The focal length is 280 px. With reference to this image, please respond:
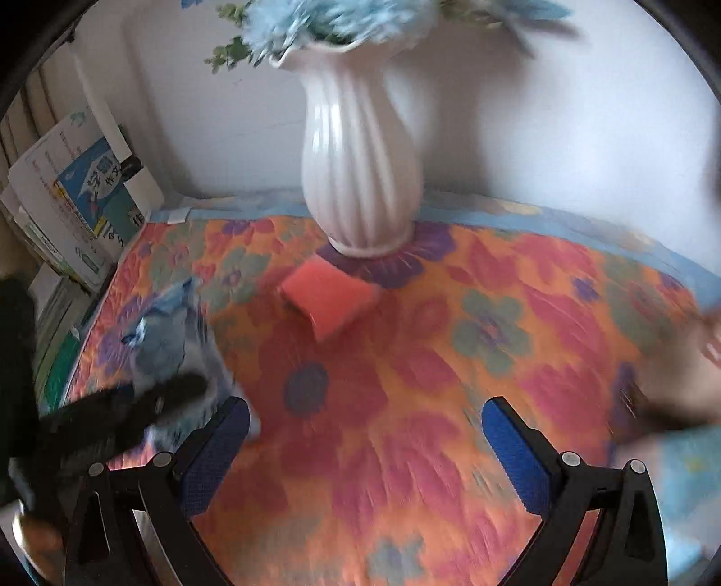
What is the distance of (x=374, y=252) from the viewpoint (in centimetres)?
21.7

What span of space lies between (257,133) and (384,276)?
243 mm

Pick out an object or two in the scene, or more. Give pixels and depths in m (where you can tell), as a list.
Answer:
- flowers [333, 18]
- flowered cloth [383, 359]: 0.174 m

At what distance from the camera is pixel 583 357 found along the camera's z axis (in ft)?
0.489

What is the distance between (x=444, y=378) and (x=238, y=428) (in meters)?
0.119

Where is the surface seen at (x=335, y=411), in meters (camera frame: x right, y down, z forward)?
(-0.017, 0.055, 0.160)

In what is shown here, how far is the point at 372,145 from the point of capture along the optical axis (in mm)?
146

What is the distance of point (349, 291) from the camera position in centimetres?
18.3

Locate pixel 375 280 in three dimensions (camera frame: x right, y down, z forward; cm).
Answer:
(0.8, -3.0, 21.0)

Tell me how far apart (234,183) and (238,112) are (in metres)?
0.115

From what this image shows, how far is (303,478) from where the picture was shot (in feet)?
0.456

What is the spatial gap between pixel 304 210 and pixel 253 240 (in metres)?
0.064

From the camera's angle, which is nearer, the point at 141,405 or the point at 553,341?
the point at 141,405

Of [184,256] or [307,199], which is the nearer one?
[307,199]

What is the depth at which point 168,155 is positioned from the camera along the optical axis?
0.962 feet

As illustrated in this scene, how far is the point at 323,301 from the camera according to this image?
178mm

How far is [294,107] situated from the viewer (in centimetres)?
22.7

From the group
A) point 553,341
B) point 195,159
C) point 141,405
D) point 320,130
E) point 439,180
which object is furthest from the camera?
point 195,159
